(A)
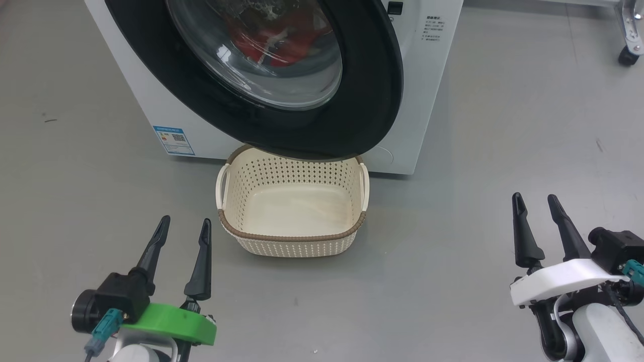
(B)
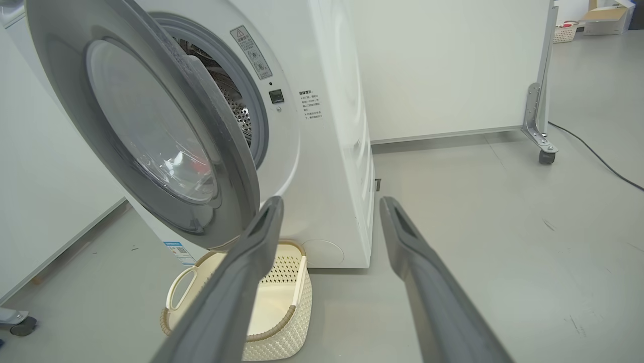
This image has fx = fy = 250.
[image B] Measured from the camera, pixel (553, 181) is 61.5 centimeters away.
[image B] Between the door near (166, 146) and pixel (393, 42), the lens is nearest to the door near (166, 146).
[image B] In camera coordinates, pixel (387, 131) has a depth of 90.6 centimeters.
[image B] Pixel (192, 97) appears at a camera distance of 22.2 centimeters.
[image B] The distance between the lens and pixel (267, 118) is 38.3 centimeters.
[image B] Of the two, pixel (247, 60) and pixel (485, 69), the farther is pixel (485, 69).
